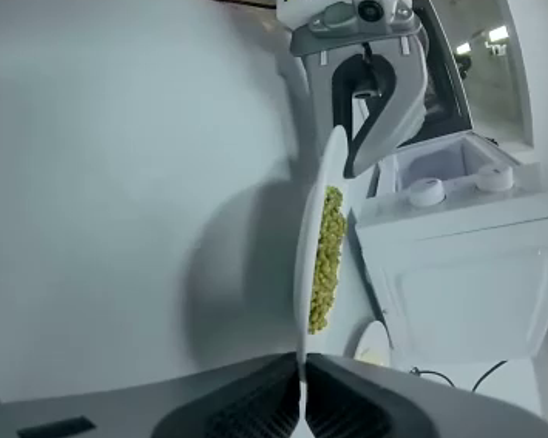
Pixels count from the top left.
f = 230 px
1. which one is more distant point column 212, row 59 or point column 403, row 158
point column 403, row 158
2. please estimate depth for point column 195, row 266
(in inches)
4.3 inches
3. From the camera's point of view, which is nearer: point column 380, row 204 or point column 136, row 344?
point column 136, row 344
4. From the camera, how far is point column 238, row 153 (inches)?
5.9 inches
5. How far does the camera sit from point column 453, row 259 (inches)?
8.0 inches
